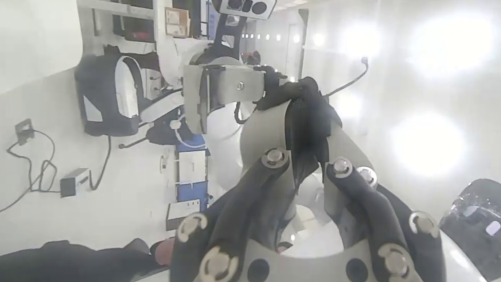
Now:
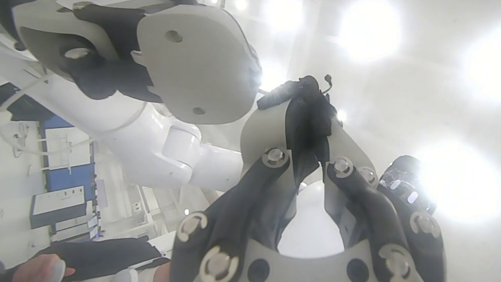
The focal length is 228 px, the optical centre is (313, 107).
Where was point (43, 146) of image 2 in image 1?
[177, 166]
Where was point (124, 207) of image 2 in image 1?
hidden
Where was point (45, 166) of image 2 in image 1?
[177, 181]
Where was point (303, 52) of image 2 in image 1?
[379, 76]
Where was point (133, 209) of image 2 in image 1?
hidden
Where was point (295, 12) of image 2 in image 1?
[368, 38]
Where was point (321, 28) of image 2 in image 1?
[397, 50]
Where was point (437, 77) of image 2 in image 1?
out of view
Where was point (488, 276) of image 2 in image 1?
out of view
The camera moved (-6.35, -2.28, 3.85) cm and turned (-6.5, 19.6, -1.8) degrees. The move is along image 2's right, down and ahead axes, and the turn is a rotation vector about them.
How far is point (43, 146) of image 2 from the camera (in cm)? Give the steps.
Same point in image 1: (177, 166)
Lens distortion: small
With the camera's turn undone = (177, 166) rotated by (6.5, -19.6, 1.8) degrees = (42, 147)
Disparity in x = 42 - 43 = -1 px, too small to triangulate
Estimated depth ~ 399.2 cm
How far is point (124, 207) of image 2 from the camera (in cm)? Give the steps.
Same point in image 1: hidden, so can't triangulate
Estimated depth ~ 557.0 cm
